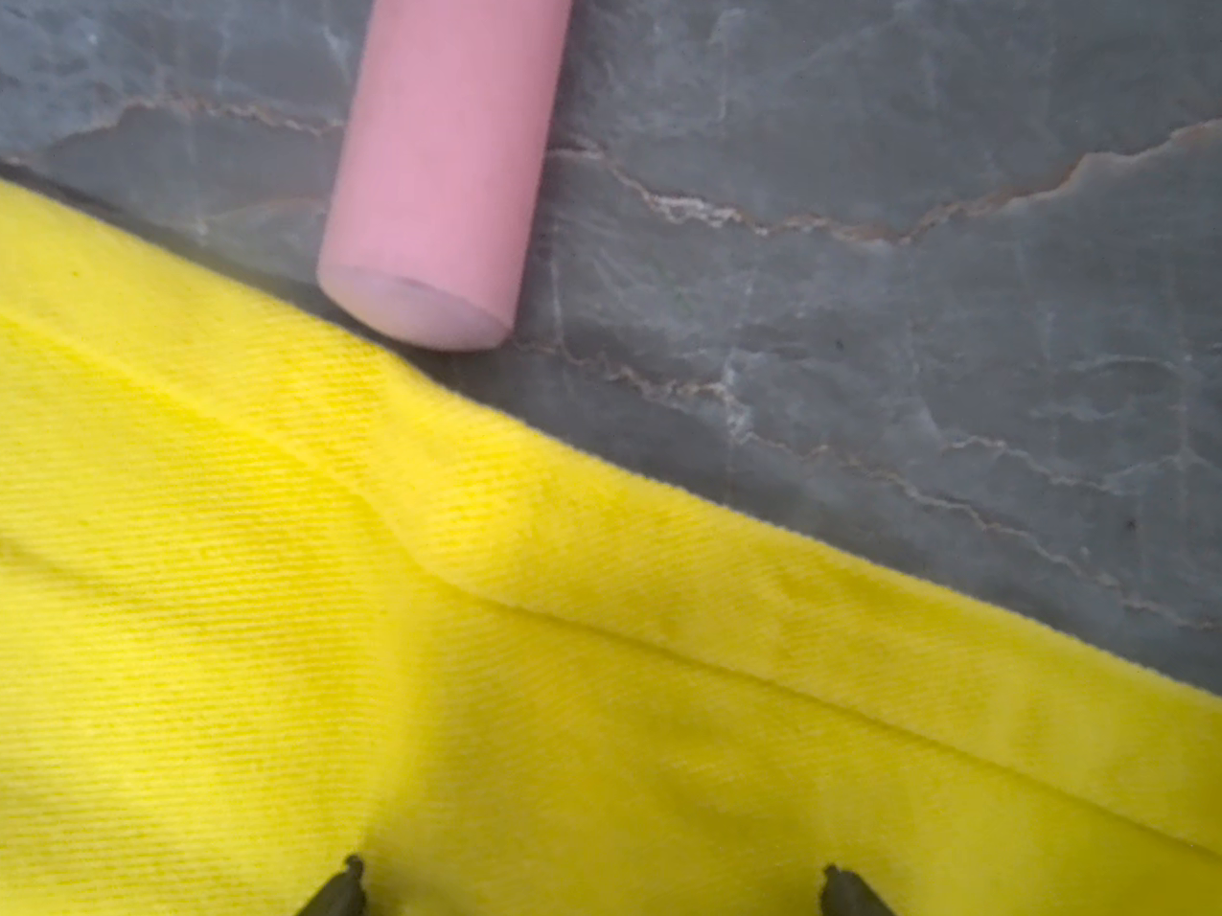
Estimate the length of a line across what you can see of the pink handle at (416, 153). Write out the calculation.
Real span ≈ 2.6 cm
Edge pixels: (344, 140), (542, 176)
Span in pixels = sqrt((542 - 344)^2 + (176 - 140)^2) = 201 px
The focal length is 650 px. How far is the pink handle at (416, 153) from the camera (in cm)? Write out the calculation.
Depth = focal length * real span / span in pixels = 650 * 2.6 / 201 = 8.4 cm
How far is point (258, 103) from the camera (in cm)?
9.9
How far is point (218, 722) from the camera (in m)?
0.09
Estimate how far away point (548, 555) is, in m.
0.10
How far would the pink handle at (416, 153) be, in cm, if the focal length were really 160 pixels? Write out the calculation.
Depth = focal length * real span / span in pixels = 160 * 2.6 / 201 = 2.1 cm
